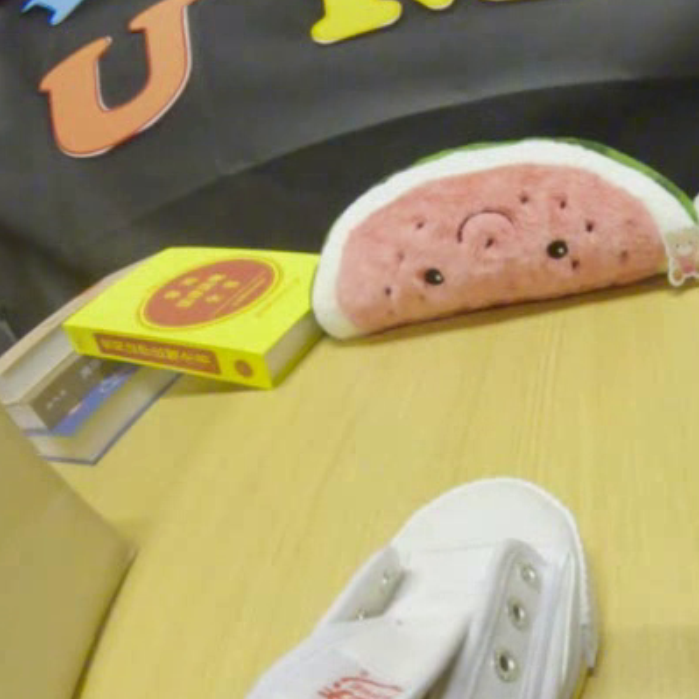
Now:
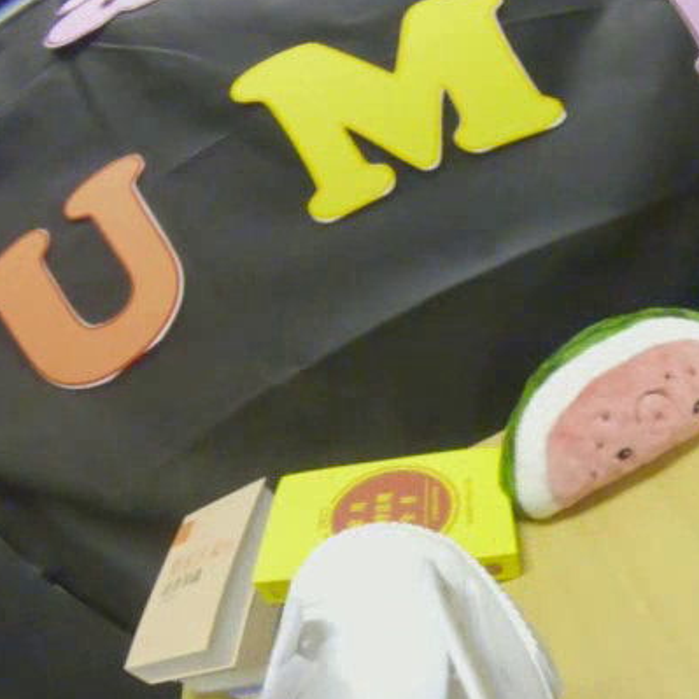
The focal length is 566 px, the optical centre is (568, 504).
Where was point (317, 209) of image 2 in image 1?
[319, 32]
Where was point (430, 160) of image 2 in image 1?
[441, 0]
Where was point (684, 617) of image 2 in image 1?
[326, 482]
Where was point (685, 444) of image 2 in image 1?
[539, 299]
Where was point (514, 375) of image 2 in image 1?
hidden
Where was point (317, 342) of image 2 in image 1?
[276, 148]
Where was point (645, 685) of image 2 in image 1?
[227, 545]
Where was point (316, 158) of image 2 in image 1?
out of view
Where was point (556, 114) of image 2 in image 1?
out of view
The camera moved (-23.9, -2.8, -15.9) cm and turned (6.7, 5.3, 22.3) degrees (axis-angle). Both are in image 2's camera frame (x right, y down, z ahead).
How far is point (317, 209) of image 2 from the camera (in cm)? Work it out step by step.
Match in image 1: (319, 32)
Lens distortion: too large to triangulate
Estimated depth ≈ 54.4 cm
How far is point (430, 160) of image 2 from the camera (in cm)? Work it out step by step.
Match in image 1: (441, 0)
Lens distortion: too large to triangulate
Estimated depth ≈ 54.7 cm
